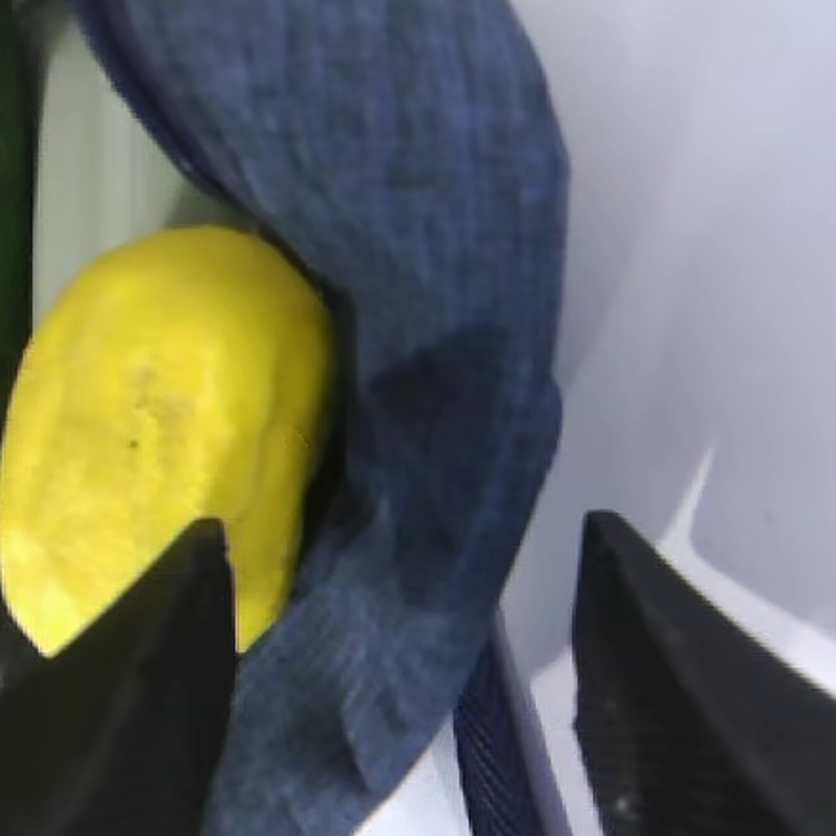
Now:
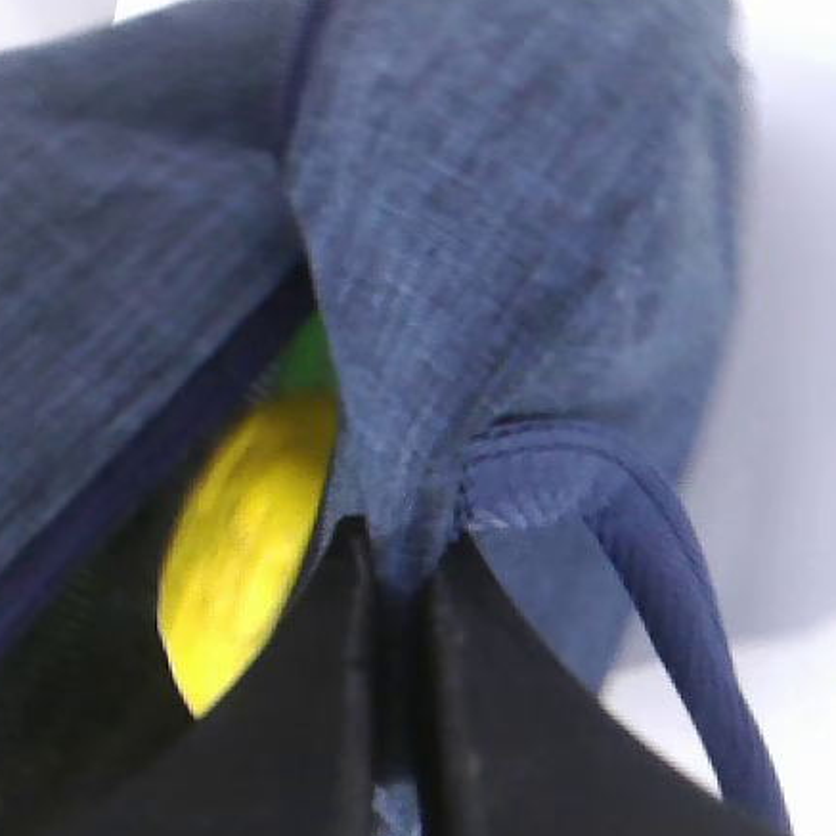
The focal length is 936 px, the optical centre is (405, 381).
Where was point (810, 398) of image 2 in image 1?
out of view
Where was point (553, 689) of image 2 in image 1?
on the gripper
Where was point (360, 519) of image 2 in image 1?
on the gripper
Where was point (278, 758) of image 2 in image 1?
on the gripper
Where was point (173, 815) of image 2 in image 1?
on the gripper
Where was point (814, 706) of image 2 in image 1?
out of view
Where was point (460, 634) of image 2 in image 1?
on the gripper
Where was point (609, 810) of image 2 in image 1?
on the gripper
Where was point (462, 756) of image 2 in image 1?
on the gripper
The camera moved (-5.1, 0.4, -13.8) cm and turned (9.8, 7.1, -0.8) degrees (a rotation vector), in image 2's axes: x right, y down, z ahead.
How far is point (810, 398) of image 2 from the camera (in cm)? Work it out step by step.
In image 1: out of view, so can't triangulate
Depth ~ 24.4 cm
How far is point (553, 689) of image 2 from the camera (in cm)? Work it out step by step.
In image 1: it moves with the camera, so can't triangulate
Depth ~ 7.9 cm
